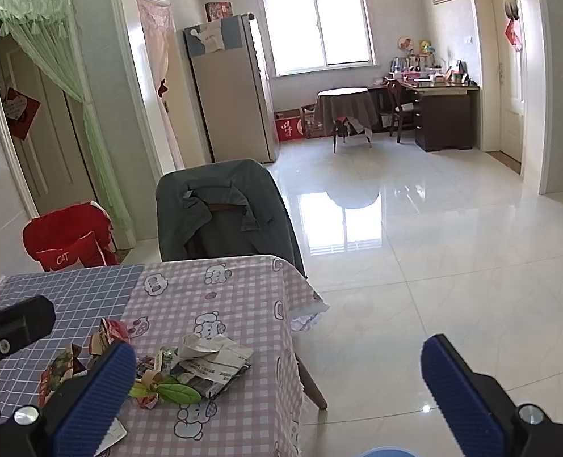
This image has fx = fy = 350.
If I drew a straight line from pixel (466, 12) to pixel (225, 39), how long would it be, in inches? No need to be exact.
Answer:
111 in
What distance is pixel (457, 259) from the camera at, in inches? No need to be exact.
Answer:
74 in
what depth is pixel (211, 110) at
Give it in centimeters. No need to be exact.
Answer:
385 cm
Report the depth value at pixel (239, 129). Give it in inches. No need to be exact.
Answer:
156 in
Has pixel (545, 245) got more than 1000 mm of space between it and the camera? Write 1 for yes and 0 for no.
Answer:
1
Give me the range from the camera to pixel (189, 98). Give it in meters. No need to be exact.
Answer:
3.47 m
